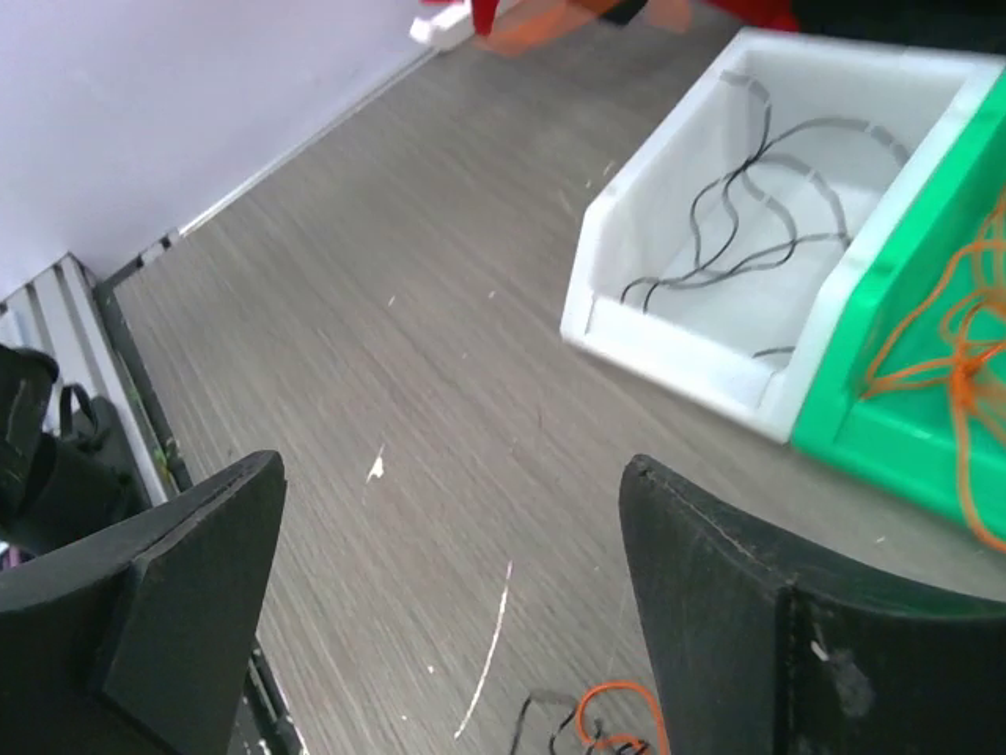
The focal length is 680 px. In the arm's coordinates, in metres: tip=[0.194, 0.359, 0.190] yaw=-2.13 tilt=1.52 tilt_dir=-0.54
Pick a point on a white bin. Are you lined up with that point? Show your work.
White bin: at (766, 63)
Going straight down, the gripper lands at: (592, 671)
Error right in the picture ≈ 0.135 m
Error up in the picture ≈ 0.261 m
Picture right, in the arm's axes = (cos(yaw), sin(yaw)) = (cos(-2.13), sin(-2.13)) = (-0.531, -0.848)
Picture up, in the arm's axes = (-sin(yaw), cos(yaw)) = (0.848, -0.531)
Move = error right × picture right + error up × picture up = 0.135 × (-0.531, -0.848) + 0.261 × (0.848, -0.531) = (0.150, -0.253) m
Goal = tip + move = (0.194, 0.359) + (0.150, -0.253) = (0.344, 0.106) m
Length of the move = √(0.150² + (-0.253)²) = 0.294 m
Lined up (within 0.02 m)? 0.294 ≥ 0.02, so no
